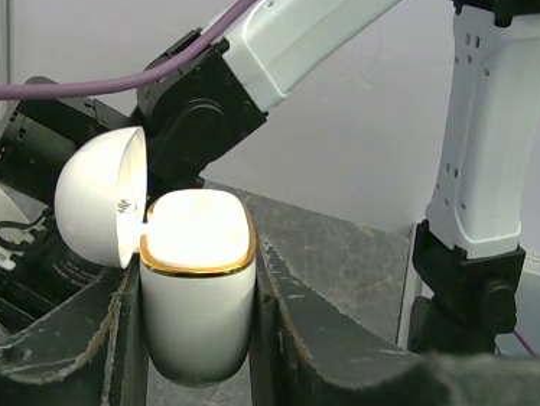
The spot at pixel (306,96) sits 82 centimeters from the camera.
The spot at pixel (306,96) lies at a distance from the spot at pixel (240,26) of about 50 centimeters.
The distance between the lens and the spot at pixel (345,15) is 34 centimeters.
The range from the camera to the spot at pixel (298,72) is 35 centimeters.
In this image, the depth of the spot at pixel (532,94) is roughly 42 centimeters.
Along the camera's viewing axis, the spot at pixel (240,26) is 33 centimeters out.
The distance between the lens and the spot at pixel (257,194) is 89 centimeters.
